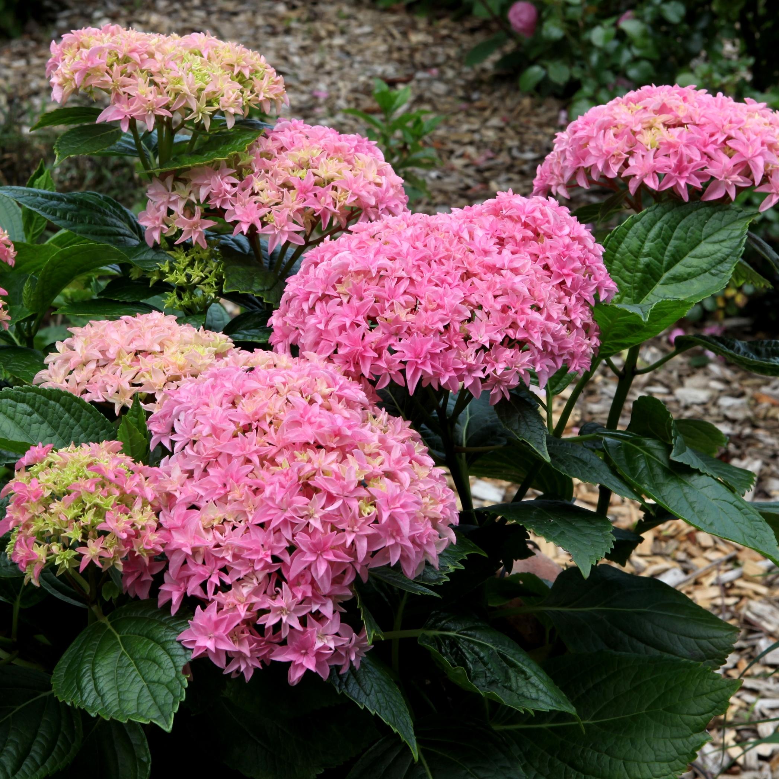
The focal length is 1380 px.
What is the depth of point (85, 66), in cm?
80.0
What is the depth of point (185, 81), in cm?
79.3
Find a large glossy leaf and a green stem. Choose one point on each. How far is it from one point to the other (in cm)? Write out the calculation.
Large glossy leaf: pixel (634, 617), depth ≈ 83.5 cm
Green stem: pixel (618, 413), depth ≈ 87.9 cm
Gap in the image plane ≈ 12.3 cm
Depth gap = 87.9 − 83.5 = 4.4 cm
Straight-line distance = √(gap in the image plane² + depth gap²) = √(12.3² + 4.4²) = 13.1 cm
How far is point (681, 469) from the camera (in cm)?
78.6
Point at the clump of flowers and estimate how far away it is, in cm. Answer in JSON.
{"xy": [451, 297], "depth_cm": 71.0}
